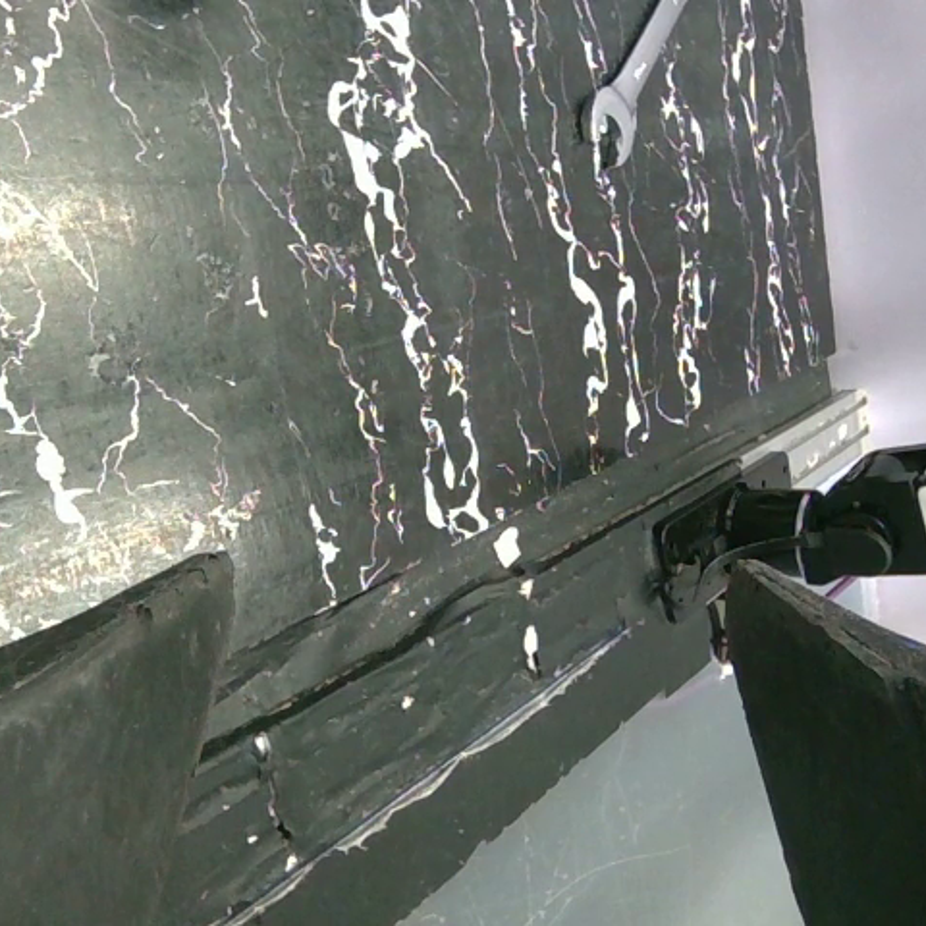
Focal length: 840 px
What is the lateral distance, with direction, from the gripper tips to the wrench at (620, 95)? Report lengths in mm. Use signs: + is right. 82
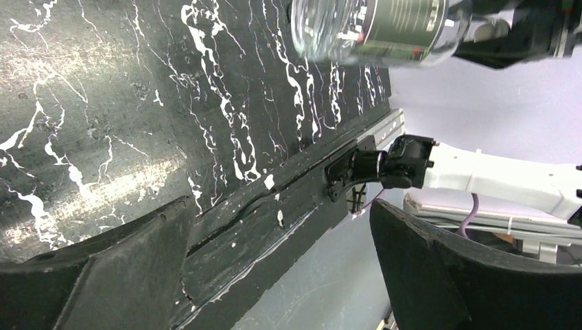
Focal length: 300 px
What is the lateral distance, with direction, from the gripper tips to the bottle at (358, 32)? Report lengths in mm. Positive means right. 62
